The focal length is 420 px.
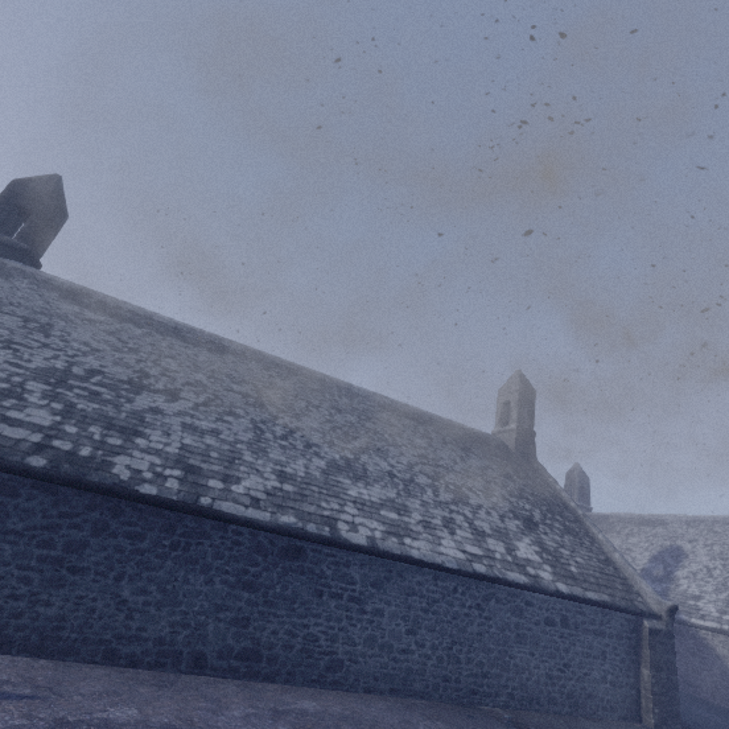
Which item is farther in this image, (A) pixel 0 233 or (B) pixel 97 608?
(A) pixel 0 233

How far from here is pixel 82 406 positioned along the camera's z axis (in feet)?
33.7

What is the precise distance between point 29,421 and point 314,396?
8765mm

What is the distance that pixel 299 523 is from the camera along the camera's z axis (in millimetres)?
10034

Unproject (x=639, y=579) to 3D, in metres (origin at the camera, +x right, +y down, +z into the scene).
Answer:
(9.50, 7.39, 14.47)

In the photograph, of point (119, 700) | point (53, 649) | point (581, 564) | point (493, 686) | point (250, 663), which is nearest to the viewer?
point (119, 700)

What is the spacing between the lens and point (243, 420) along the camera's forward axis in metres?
12.7

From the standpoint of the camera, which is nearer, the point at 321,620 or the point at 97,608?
the point at 97,608

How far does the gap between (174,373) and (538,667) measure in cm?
1333

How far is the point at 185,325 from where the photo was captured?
16.6 meters

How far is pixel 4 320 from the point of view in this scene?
39.8 feet

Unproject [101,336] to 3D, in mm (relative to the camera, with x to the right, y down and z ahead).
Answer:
(-8234, -895, 13595)

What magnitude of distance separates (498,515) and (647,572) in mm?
17024

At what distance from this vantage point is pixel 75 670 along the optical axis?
25.0 ft

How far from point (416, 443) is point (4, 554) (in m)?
12.0

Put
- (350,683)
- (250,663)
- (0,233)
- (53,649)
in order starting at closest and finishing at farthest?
(53,649)
(250,663)
(350,683)
(0,233)

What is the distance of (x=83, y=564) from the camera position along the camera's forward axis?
8.35 meters

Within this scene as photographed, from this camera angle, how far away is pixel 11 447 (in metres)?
8.47

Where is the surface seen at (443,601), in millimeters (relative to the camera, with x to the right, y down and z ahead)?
(2027, 6042, 10950)

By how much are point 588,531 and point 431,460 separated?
22.9 feet

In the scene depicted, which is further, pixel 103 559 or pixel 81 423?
pixel 81 423

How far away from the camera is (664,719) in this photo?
12237 millimetres

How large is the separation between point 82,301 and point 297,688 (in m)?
13.7
